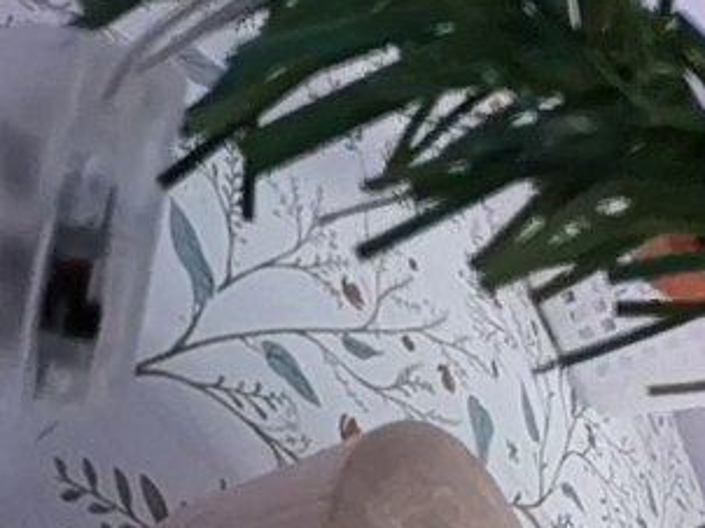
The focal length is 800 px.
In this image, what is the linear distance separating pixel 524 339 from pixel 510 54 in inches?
11.84

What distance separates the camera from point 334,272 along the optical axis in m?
0.248

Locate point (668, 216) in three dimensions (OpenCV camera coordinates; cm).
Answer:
(3.8, -0.6, 9.0)

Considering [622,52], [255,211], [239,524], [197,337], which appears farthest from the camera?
[255,211]

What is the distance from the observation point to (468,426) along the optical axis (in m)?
0.280

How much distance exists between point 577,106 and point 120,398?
10.2 cm

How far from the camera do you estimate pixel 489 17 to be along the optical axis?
0.092 meters

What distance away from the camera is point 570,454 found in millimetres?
368

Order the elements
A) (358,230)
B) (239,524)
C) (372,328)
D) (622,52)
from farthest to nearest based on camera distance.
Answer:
(358,230)
(372,328)
(239,524)
(622,52)

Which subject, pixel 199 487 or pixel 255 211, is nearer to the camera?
pixel 199 487

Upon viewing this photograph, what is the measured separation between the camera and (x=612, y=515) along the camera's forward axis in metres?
0.387

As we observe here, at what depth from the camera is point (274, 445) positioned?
0.599ft

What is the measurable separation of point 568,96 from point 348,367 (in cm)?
14.8

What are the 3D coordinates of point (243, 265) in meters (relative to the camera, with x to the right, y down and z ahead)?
(-0.028, 0.000, 0.207)

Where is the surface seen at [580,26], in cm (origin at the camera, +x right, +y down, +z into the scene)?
(2.8, -2.9, 9.1)

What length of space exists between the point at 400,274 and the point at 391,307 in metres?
0.022

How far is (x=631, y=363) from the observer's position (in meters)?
0.400

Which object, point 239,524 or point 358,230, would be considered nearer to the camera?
point 239,524

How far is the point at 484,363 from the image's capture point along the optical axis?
0.321 metres

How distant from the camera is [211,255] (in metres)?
0.197

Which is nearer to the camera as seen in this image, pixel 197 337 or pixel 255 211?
pixel 197 337

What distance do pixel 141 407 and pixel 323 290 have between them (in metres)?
0.092

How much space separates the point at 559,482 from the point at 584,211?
271mm
